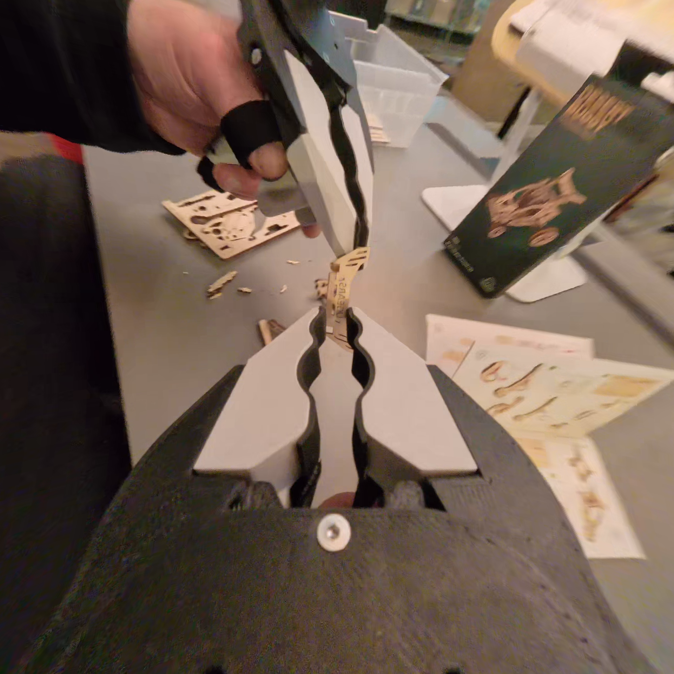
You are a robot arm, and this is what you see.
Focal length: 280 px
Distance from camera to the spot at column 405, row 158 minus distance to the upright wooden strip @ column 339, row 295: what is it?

32.6 centimeters.

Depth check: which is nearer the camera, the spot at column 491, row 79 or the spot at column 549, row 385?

The spot at column 549, row 385.

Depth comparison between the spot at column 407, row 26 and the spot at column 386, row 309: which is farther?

The spot at column 407, row 26.

